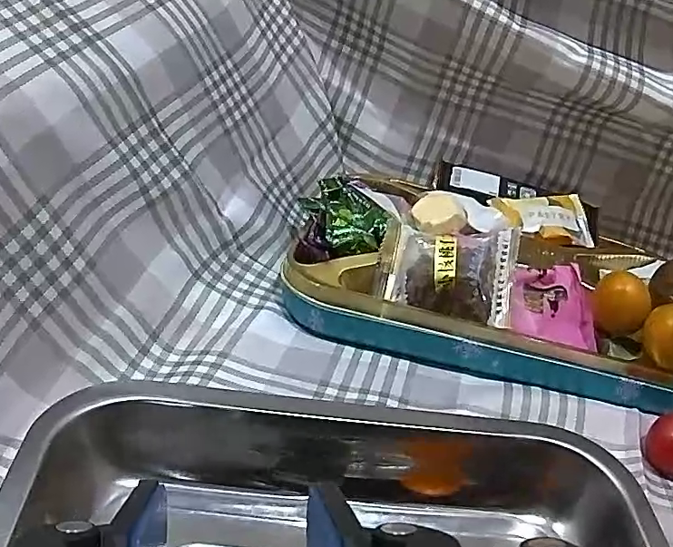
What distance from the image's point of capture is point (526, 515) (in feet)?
0.908

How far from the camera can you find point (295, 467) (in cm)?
27.5

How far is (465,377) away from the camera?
1.226 feet

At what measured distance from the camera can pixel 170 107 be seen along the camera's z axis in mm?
384

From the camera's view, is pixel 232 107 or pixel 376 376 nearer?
pixel 376 376

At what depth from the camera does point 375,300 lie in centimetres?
38.1

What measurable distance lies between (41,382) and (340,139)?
0.331 meters

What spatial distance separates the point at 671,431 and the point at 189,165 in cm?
31.0

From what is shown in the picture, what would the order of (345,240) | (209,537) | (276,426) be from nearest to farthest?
1. (209,537)
2. (276,426)
3. (345,240)

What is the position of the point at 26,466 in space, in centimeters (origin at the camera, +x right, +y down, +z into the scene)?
(-11.1, 6.9, 21.9)

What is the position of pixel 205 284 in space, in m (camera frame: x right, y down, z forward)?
(-0.077, 0.006, 0.395)

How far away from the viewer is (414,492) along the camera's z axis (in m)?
0.280

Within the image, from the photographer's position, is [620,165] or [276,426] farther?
[620,165]

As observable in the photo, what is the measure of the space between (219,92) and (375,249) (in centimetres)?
14.3

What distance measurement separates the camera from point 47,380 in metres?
0.307

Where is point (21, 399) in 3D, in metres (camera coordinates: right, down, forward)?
(-0.150, 0.059, 0.294)

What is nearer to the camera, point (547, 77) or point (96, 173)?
point (96, 173)

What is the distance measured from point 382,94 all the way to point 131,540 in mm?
492

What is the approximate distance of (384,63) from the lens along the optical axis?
0.541m

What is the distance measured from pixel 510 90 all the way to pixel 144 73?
299 mm

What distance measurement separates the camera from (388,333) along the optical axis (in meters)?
0.378

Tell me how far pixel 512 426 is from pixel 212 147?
253mm

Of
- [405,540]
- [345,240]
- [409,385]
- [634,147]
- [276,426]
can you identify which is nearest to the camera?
[405,540]
